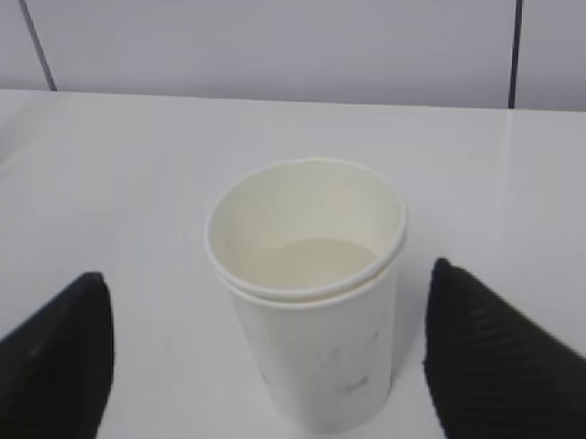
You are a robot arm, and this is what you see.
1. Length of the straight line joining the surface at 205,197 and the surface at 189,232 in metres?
Just about 0.035 m.
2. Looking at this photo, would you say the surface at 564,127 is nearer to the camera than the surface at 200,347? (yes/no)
No
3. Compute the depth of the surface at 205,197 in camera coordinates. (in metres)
The surface at 205,197 sits about 0.388 m away.
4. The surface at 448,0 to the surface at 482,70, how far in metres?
Approximately 0.056 m.
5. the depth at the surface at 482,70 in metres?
Around 0.423 m.
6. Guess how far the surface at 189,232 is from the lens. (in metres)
0.362 m or so.
